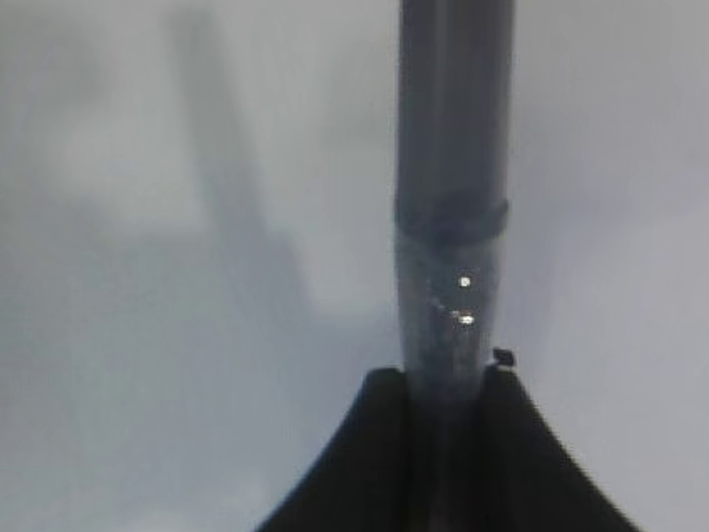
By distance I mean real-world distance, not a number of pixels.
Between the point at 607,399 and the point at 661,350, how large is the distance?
1.9cm

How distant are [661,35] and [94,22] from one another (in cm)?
15.1

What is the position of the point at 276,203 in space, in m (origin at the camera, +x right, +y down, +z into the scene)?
(-0.020, -0.016, 0.213)

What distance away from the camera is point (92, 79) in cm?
21.4

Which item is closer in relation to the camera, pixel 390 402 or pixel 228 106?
pixel 390 402

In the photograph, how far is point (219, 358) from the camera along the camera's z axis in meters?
0.210

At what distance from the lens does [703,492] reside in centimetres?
21.1

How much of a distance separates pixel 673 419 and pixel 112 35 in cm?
17.5

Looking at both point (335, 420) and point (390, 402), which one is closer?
point (390, 402)

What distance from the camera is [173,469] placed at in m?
0.208

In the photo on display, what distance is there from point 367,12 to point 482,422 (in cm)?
14.4

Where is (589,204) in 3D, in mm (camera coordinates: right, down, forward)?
(63, -16, 215)

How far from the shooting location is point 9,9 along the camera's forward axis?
0.215m

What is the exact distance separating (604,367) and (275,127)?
0.106m

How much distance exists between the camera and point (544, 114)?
0.709 ft

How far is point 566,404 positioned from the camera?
21.2cm

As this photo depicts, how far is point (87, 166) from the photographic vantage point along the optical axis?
213 mm

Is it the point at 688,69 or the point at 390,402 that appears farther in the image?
the point at 688,69

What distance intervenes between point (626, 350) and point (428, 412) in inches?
4.80

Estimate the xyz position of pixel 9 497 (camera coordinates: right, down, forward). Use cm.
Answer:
(-8.1, 5.4, 20.8)

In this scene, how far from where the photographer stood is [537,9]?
218 mm
